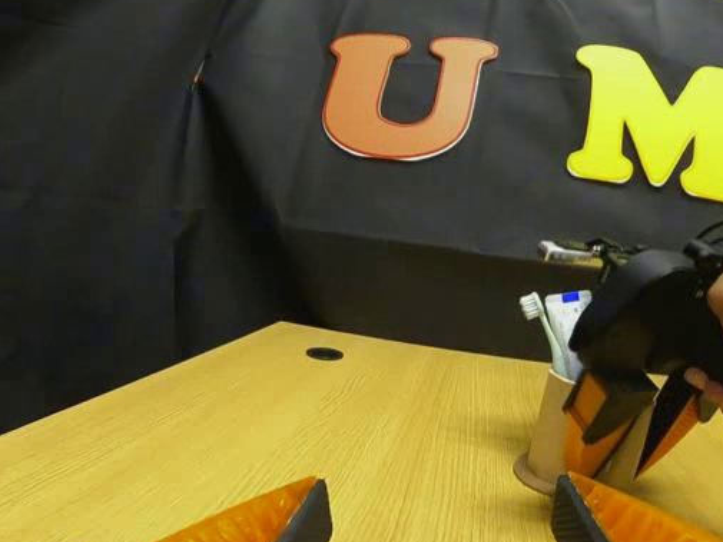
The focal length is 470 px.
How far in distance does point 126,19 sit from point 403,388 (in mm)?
799

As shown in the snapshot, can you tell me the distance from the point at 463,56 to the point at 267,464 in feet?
2.537

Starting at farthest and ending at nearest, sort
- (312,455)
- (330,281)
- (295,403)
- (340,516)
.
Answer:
(330,281) → (295,403) → (312,455) → (340,516)

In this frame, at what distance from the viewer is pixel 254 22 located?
76.9 centimetres

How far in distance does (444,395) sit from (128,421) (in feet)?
1.102

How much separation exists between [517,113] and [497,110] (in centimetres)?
3.4

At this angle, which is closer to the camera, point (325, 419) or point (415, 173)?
point (325, 419)

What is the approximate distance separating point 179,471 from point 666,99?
900mm

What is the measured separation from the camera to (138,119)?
2.218 feet

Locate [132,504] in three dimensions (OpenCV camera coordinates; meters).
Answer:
(-0.159, 0.164, 0.235)

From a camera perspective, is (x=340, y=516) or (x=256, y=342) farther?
(x=256, y=342)

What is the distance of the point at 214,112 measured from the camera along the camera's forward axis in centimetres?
76.8

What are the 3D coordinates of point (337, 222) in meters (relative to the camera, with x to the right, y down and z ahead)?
(-0.042, -0.091, 0.750)

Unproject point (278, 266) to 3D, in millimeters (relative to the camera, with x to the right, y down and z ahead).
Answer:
(-146, -10, 791)

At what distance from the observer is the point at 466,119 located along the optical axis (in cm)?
71.9

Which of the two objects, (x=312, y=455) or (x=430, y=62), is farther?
(x=430, y=62)

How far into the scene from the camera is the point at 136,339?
0.718m

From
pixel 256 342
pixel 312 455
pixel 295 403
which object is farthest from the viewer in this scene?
pixel 256 342

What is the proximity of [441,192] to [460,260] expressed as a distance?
0.427 ft

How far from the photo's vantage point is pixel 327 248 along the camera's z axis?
0.755 meters

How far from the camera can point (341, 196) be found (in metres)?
0.752

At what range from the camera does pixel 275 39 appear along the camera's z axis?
771mm

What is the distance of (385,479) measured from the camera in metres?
0.307
